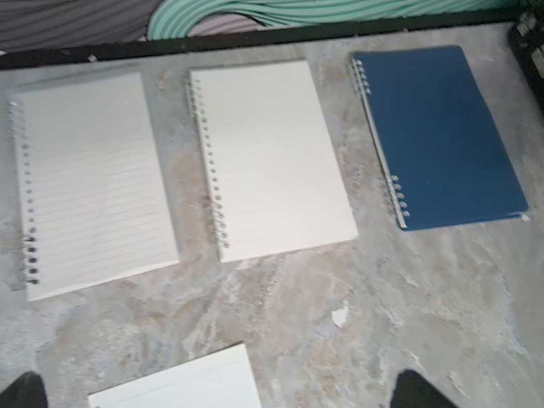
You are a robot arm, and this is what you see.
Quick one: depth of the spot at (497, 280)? About 40.9 cm
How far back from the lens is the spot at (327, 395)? About 33.9 cm
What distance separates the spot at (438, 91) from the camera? About 45.9 cm
